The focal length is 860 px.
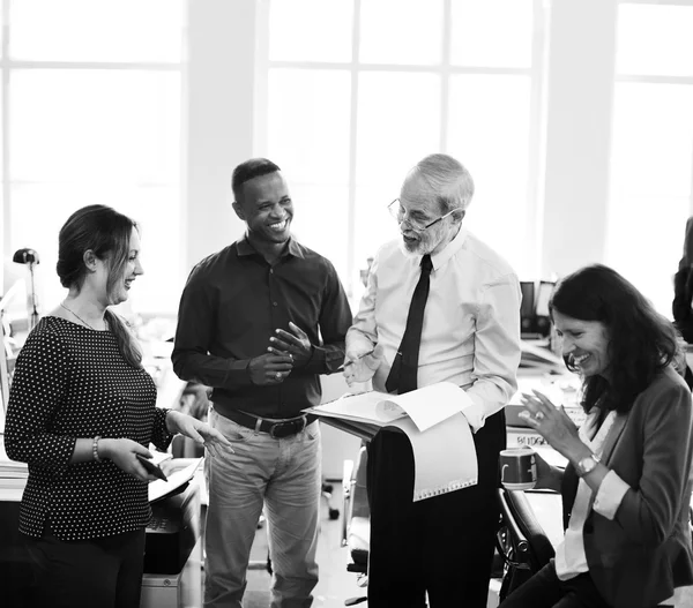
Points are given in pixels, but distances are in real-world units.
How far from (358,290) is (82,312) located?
123 inches

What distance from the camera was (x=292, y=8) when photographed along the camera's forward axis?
515cm

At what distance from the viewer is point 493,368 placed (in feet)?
6.97

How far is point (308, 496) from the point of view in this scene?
8.83 feet

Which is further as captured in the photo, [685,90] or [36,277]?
[685,90]

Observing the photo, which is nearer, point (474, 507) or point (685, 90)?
point (474, 507)

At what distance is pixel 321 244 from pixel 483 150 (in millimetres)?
1140

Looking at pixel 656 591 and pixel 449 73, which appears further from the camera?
pixel 449 73

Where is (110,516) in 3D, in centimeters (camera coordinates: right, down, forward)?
(-55, 50, 202)

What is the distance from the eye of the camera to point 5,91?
202 inches

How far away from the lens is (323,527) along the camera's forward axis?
433 centimetres

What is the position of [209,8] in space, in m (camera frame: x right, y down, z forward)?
(-0.77, -1.66, 4.82)

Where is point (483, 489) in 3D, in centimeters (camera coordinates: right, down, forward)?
(34, 47, 216)

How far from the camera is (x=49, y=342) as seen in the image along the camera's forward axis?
196 cm

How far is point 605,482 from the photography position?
181 centimetres

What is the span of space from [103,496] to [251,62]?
3.37 metres

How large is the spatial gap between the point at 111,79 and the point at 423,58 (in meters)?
1.88

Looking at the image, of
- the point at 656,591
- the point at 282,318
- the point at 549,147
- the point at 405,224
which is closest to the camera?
the point at 656,591

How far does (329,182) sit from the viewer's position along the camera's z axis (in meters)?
5.28

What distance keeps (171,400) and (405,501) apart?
5.46 ft

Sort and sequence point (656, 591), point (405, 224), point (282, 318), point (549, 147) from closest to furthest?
point (656, 591) → point (405, 224) → point (282, 318) → point (549, 147)

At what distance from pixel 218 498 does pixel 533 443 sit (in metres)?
1.50

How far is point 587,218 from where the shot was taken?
16.3ft
